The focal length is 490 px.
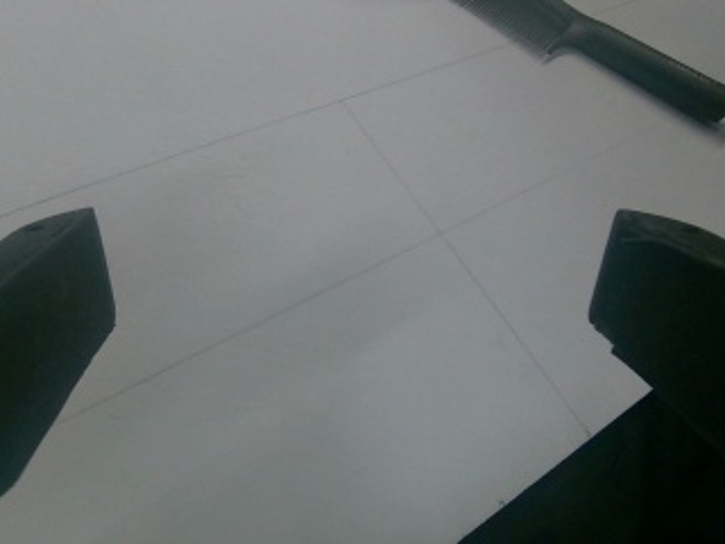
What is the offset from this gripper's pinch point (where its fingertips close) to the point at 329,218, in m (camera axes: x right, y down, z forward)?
(-0.011, -0.020, 0.122)

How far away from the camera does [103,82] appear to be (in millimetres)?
236

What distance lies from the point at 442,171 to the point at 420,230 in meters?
0.04

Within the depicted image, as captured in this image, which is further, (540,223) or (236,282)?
(540,223)

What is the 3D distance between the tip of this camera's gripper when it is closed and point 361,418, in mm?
104

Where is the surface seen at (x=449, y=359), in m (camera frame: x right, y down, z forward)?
(0.036, 0.037, 0.212)

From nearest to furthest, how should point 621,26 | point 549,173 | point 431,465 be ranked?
point 431,465 < point 549,173 < point 621,26

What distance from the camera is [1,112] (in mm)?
215

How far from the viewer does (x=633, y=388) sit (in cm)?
22.7

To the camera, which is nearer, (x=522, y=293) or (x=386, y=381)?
(x=386, y=381)

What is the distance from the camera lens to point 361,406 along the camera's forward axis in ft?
0.64

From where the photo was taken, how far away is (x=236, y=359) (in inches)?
7.50

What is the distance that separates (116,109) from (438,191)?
16.4cm

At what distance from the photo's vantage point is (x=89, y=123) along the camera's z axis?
0.733ft

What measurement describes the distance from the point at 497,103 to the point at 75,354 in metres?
0.27

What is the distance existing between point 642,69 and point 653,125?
3.6 cm

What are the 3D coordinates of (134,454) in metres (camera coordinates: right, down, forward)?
(-0.081, 0.065, 0.167)

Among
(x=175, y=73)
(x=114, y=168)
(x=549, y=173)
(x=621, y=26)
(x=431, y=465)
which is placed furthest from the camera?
(x=621, y=26)

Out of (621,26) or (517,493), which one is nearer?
(517,493)

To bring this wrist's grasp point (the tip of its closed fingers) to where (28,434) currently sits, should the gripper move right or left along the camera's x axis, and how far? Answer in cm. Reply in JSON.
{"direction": "left", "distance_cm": 4.1}

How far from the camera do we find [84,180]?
0.21 metres

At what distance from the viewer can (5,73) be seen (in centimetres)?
22.5

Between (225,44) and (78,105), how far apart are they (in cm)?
8.6

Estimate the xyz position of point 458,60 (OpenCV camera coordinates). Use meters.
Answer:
(0.057, -0.127, 0.300)

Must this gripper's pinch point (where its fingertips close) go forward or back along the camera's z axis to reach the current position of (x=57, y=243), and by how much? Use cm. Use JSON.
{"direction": "back", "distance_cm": 3.8}

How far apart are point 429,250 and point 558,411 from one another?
0.09 meters

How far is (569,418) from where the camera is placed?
213mm
